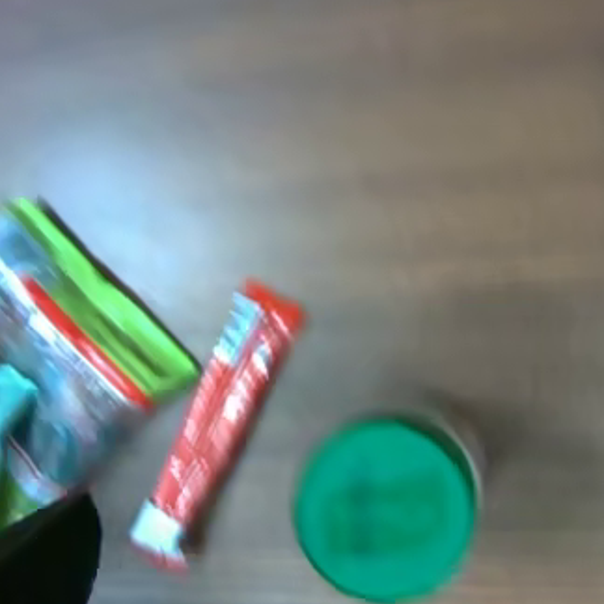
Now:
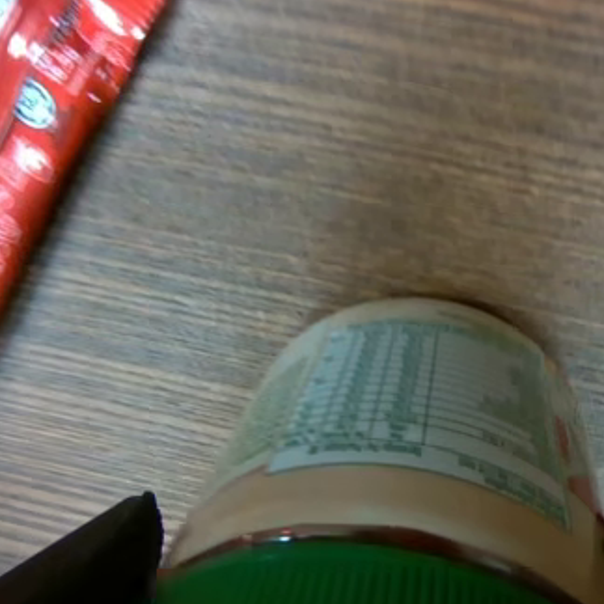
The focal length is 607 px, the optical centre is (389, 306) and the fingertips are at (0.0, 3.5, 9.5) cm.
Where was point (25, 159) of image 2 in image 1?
[254, 377]
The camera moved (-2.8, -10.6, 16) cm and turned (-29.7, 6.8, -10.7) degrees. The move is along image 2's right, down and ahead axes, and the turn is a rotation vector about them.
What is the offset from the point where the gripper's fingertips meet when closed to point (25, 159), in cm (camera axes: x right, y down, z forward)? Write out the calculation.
Same point in image 1: (254, 377)
Lens distortion: small
Corrected for the turn = (254, 377) rotated by (29.7, -6.8, 10.7) degrees = (178, 7)
Disparity in x = 178 − 25 = 153 px
Pixels from centre = 178 − 389 = -211 px
Depth = (focal length × move right − pixels from centre × move ahead) ÷ disparity = (607 × (-2.8) − (-211) × 16) ÷ 153 = (-1699.6 − (-3376)) ÷ 153 = 1676.4 ÷ 153 = 11.0 cm
Right of the camera = (x − centre x) × depth ÷ focal length = (25 − 389) × 11.0 ÷ 607 = -6.6 cm
Down from the camera = (y − centre y) × depth ÷ focal length = (159 − 306) × 11.0 ÷ 607 = -2.7 cm
From the fingertips = (right, down, depth) − fingertips = (-6.6, -2.7, 11.0) − (0.0, 3.5, 9.5) = (-6.6, -6.2, 1.5) cm
Is that point where the fingertips would close? no
